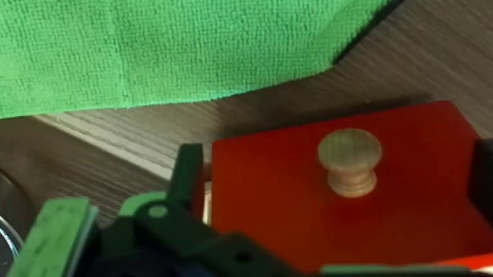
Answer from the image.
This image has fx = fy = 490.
Prompt: What's the minimum gripper opening that fits around the round wooden knob? Reply in plain English.
Response: Roughly 21 mm.

Prompt: Depth reading at the round wooden knob? Reply in plain English.
Response: 174 mm.

